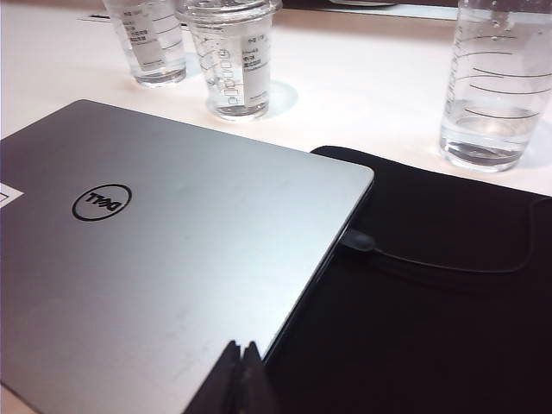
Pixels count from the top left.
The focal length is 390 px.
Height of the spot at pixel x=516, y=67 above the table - 3 inches
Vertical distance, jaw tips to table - 4 inches
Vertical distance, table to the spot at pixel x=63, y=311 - 1 inch
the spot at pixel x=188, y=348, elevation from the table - 1 inch
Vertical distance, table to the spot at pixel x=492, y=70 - 3 inches
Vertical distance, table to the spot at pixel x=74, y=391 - 1 inch
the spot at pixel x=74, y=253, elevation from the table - 1 inch
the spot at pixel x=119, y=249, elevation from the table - 1 inch
